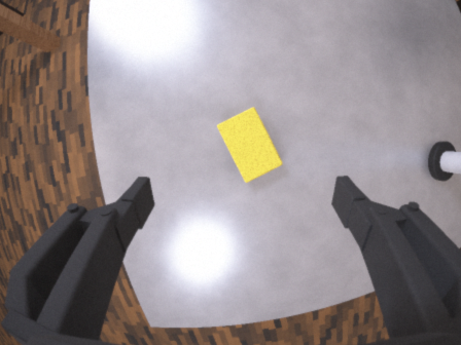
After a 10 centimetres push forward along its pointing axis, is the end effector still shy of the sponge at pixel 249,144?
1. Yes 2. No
1
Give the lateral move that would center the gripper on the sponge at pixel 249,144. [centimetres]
Right by 1.1 centimetres
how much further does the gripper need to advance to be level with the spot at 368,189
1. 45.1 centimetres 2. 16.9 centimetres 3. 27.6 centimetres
3
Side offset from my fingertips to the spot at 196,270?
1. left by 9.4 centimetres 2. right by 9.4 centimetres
1
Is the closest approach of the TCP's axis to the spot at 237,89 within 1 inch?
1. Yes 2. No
1
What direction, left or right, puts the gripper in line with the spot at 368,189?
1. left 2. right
2
